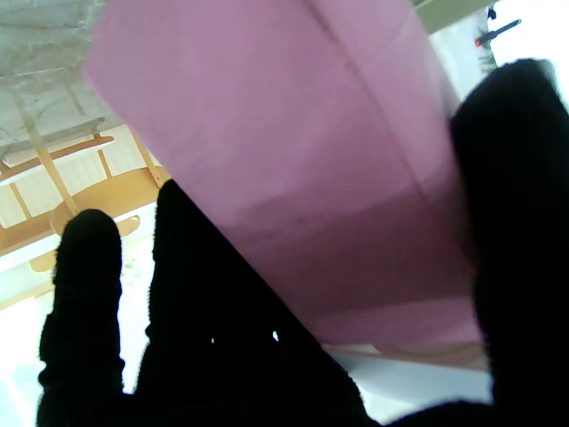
[request] what is distance of point (20, 364) to the camera
Measure in inches. Format: JSON
[reply] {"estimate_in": 14.2}
[request] Determine whether point (108, 177) is positioned at a distance of less than 35 inches from the camera. Format: JSON
[reply] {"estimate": true}
[request] What distance is point (551, 38) from the camera at in inches? Format: JSON
[reply] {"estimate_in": 43.9}
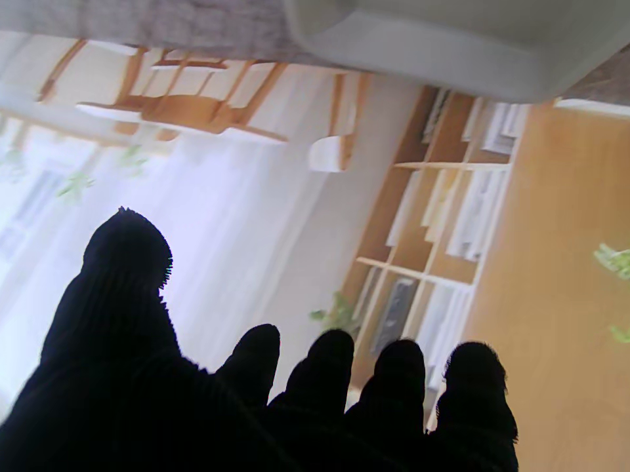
[request] what is distance of point (291, 285) to the camera
Measure in inches. Format: JSON
[reply] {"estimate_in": 14.6}
[request] Determine whether point (393, 109) is positioned at a distance of less than 40 inches from the camera. Format: JSON
[reply] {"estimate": true}
[request] What distance is point (224, 284) from the camera at in inches? Format: JSON
[reply] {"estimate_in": 15.4}
